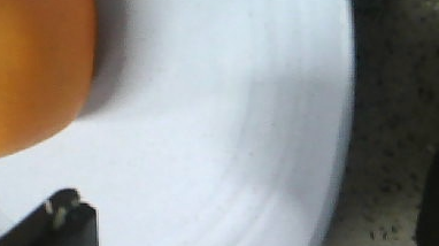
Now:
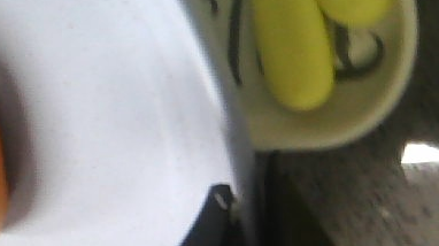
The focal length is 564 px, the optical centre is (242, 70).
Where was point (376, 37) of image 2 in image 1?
out of view
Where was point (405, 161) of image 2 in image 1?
out of view
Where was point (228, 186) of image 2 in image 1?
on the gripper
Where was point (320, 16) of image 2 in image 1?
out of view
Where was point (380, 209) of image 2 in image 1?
out of view
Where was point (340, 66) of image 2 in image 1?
out of view
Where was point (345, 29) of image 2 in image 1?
out of view
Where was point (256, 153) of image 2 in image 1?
out of view
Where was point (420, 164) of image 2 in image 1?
out of view
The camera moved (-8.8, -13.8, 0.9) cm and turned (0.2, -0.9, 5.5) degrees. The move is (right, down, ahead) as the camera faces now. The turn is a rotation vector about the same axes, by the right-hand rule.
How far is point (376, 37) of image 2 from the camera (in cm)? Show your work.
In image 1: out of view, so can't triangulate
Depth: about 15.2 cm
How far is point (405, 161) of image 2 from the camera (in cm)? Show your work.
In image 1: out of view, so can't triangulate
Depth: about 16.2 cm
